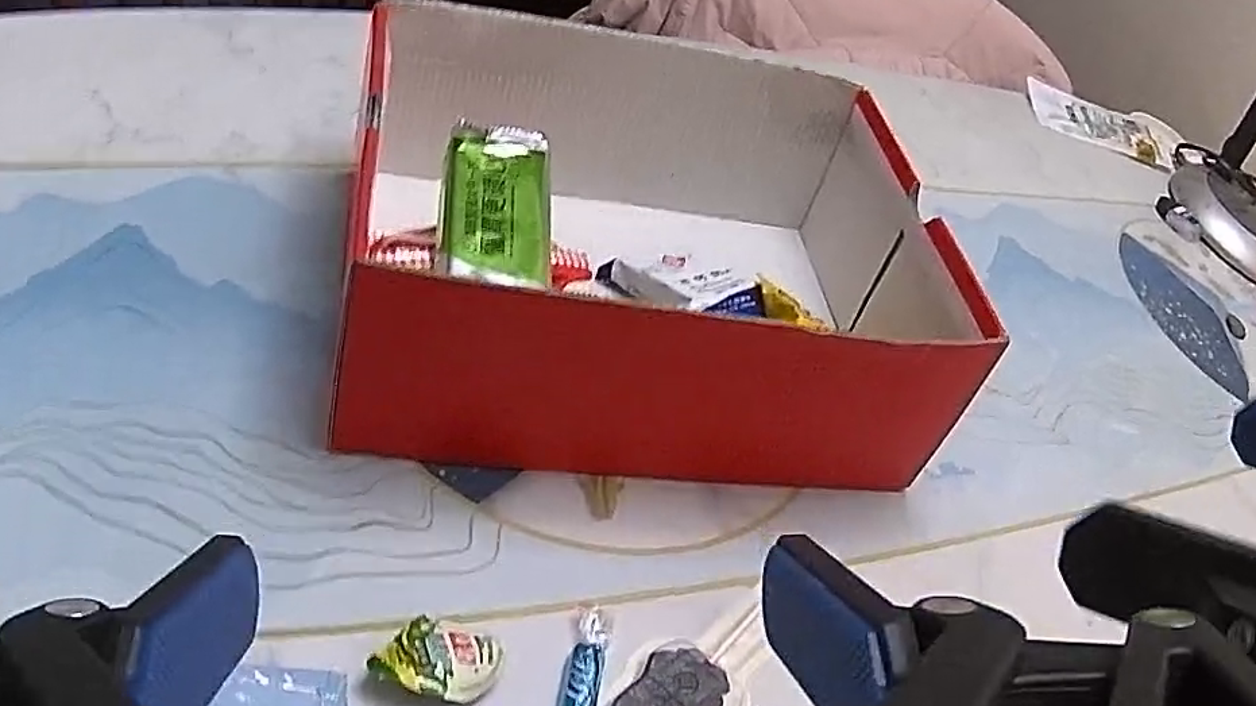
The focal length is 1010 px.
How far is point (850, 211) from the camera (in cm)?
54.9
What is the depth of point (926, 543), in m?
0.45
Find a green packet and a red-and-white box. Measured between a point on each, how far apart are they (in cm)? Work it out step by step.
Green packet: at (429, 658), depth ~ 34.3 cm
Red-and-white box: at (752, 164), depth ~ 58.1 cm
Difference across the image ~ 27.0 cm
Depth difference = 58.1 - 34.3 = 23.8 cm
Straight-line distance = sqrt(difference across the image**2 + depth difference**2) = sqrt(27.0**2 + 23.8**2) = 36.0 cm
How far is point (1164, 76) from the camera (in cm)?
104.7
